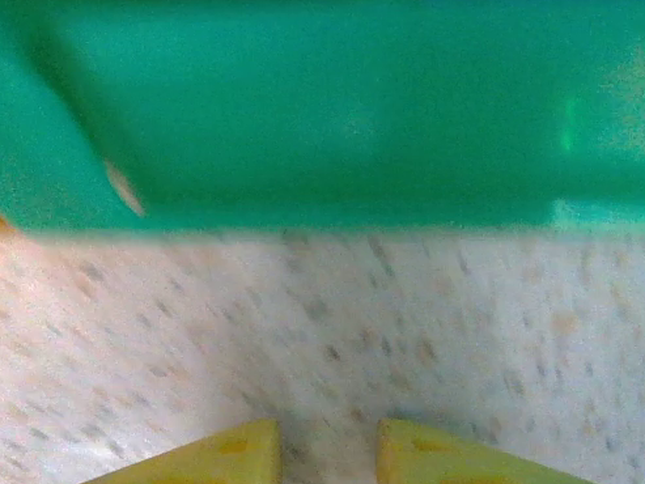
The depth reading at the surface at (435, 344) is 9 cm.
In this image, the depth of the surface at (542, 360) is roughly 9 cm.
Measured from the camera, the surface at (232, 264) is 9 cm away.
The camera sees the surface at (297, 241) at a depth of 9 cm.
